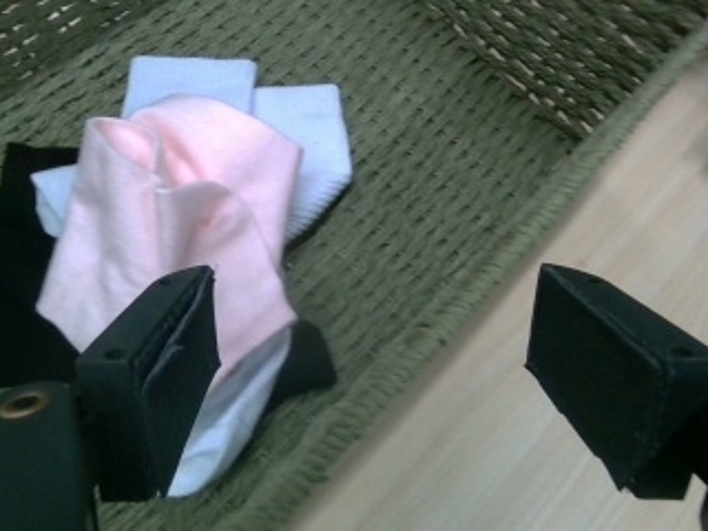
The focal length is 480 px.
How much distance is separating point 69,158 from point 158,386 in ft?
0.716

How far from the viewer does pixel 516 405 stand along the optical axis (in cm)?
25.6

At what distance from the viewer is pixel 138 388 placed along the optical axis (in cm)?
6.5

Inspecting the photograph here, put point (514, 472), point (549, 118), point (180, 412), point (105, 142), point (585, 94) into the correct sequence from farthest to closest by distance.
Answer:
point (549, 118) → point (585, 94) → point (514, 472) → point (105, 142) → point (180, 412)

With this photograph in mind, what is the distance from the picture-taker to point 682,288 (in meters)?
0.294

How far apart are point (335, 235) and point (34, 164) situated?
156 mm

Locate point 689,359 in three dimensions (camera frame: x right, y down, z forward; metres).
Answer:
(0.046, 0.013, 0.068)

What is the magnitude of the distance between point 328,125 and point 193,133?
85 millimetres

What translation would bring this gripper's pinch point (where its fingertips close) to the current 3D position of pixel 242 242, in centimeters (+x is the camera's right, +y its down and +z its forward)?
(-5.2, -1.8, 9.1)

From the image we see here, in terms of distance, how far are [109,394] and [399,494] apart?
201 millimetres

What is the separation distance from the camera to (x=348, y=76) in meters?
0.291

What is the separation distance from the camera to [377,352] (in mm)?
244

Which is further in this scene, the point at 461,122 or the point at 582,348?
the point at 461,122

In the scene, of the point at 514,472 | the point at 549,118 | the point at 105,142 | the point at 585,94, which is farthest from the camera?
the point at 549,118

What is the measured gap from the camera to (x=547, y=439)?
0.253 m

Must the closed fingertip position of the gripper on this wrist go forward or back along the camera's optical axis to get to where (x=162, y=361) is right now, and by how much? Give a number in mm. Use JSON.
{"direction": "back", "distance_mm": 42}

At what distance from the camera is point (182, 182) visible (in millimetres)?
205

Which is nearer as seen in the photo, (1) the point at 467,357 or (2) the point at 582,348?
(2) the point at 582,348

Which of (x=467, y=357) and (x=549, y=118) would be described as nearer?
(x=467, y=357)

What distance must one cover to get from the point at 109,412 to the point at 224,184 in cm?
15.6

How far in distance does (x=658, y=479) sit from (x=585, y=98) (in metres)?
0.254

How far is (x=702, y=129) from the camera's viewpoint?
0.335 m

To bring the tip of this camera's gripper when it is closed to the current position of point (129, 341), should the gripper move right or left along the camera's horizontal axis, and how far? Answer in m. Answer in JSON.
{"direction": "left", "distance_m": 0.036}

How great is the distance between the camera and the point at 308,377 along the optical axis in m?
0.224

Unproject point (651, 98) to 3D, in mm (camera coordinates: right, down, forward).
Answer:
(105, -59, 175)

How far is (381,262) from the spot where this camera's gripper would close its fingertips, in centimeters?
14.5

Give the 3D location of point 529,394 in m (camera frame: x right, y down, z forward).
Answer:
(0.093, 0.068, 0.259)
